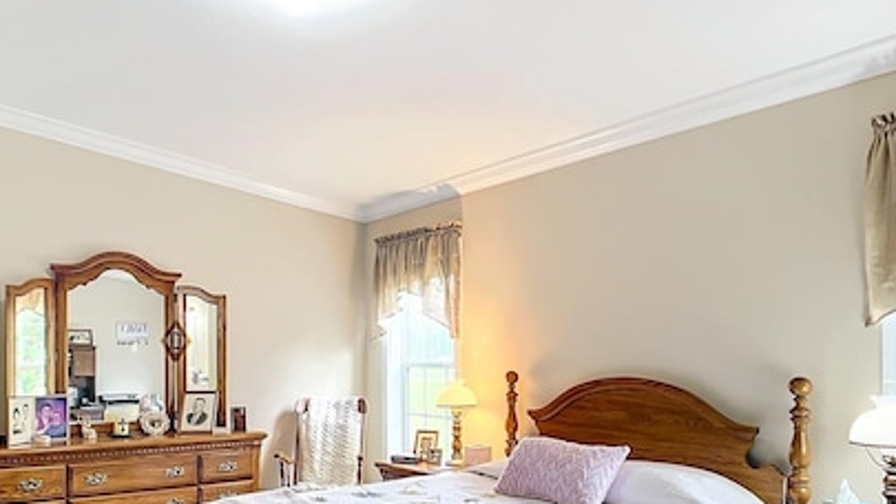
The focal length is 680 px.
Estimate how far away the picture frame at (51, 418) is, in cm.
395.3
